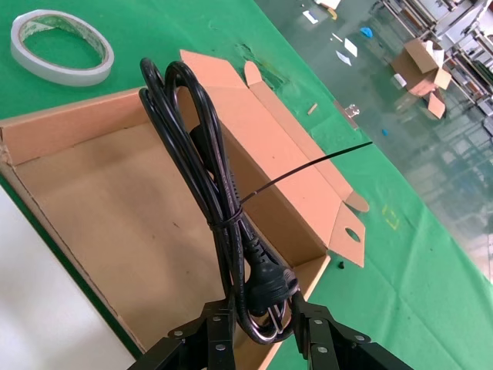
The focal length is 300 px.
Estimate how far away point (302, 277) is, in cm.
30.0
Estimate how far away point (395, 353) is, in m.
0.368
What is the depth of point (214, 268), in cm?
28.9
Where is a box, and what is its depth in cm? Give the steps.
Pixel: (414, 65)
Edge pixels: (402, 51), (435, 89)
Apparent span = sqrt((435 - 402)^2 + (89 - 51)^2) = 50 px
Real span: about 64.9 cm
Distance from the camera = focal length * real span / apparent span = 300 * 64.9 / 50 = 389.4 cm
